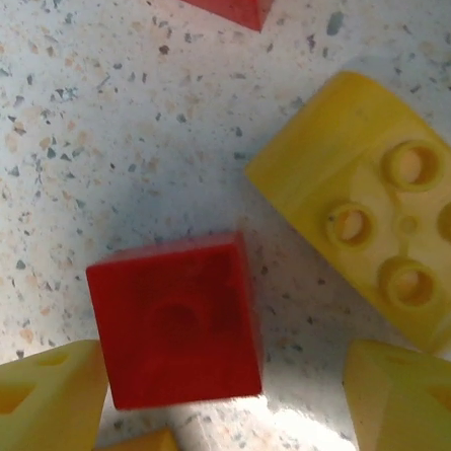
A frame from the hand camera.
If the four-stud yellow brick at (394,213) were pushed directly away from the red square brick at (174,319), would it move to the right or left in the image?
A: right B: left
A
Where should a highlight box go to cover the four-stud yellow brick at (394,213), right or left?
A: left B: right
B
